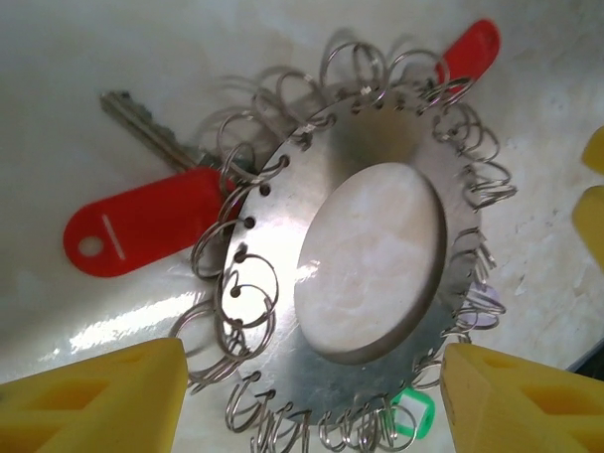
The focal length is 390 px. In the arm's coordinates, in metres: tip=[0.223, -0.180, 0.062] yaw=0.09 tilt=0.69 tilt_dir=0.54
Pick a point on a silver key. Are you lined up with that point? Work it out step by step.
Silver key: pixel (131, 114)
Spot straight below the gripper: (237, 304)
Gap right in the picture: about -0.027 m
Gap up in the picture: about 0.059 m
Picture right, in the arm's axes = (cos(yaw), sin(yaw)) = (cos(0.09), sin(0.09)) = (0.996, 0.090)
Picture up, in the arm's axes = (-sin(yaw), cos(yaw)) = (-0.090, 0.996)
Move = gap right * picture right + gap up * picture up = -0.027 * (0.996, 0.090) + 0.059 * (-0.090, 0.996) = (-0.032, 0.056) m
New position = tip + move = (0.223, -0.180) + (-0.032, 0.056) = (0.191, -0.124) m
Length of the move = sqrt((-0.032)^2 + 0.056^2) = 0.064 m
Lined up (within 0.02 m)? 0.064 >= 0.02, so no
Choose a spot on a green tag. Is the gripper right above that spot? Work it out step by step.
Green tag: pixel (413, 400)
Spot straight below the gripper: (237, 304)
Gap right in the picture: about 0.100 m
Gap up in the picture: about -0.080 m
Picture right, in the arm's axes = (cos(yaw), sin(yaw)) = (cos(0.09), sin(0.09)) = (0.996, 0.090)
Picture up, in the arm's axes = (-sin(yaw), cos(yaw)) = (-0.090, 0.996)
Move = gap right * picture right + gap up * picture up = 0.100 * (0.996, 0.090) + (-0.080) * (-0.090, 0.996) = (0.107, -0.071) m
New position = tip + move = (0.223, -0.180) + (0.107, -0.071) = (0.330, -0.251) m
Length of the move = sqrt(0.107^2 + (-0.071)^2) = 0.128 m
Lined up (within 0.02 m)? 0.128 >= 0.02, so no
